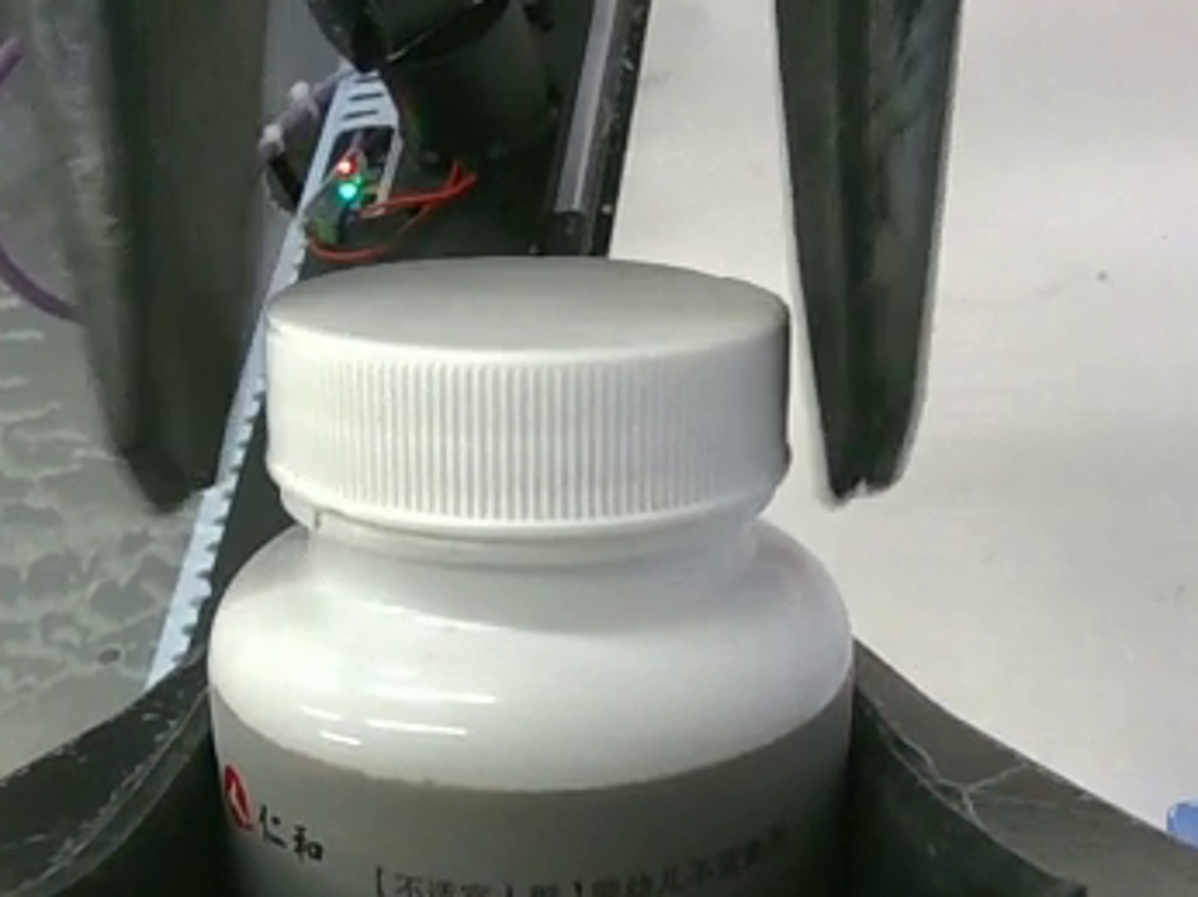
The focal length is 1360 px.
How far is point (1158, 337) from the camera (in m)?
0.429
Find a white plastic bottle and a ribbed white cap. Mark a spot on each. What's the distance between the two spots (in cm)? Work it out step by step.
White plastic bottle: at (531, 687), depth ≈ 8.6 cm
Ribbed white cap: at (476, 400), depth ≈ 8.4 cm
Offset in the image plane ≈ 1.8 cm
Depth offset = 8.6 - 8.4 = 0.2 cm
Distance = √(offset in the image plane² + depth offset²) = √(1.8² + 0.2²) = 1.8 cm
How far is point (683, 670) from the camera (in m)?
0.088
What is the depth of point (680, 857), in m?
0.089
